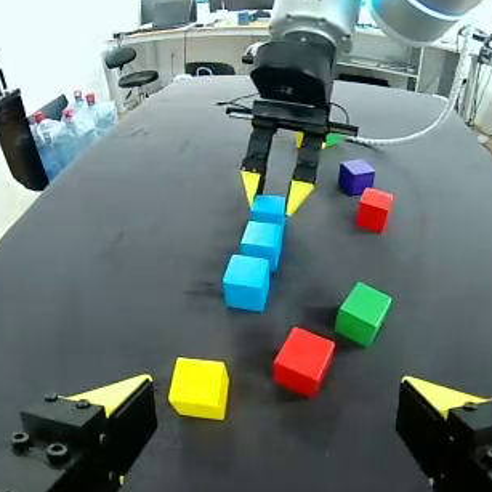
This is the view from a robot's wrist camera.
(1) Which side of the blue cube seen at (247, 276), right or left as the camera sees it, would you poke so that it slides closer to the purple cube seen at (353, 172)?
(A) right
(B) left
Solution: B
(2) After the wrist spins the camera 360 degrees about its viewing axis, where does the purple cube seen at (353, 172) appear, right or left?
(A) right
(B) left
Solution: A
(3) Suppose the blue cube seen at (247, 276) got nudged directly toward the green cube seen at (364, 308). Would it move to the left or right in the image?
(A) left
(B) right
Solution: B
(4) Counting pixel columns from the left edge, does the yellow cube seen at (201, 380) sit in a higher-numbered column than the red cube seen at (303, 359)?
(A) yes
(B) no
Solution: B
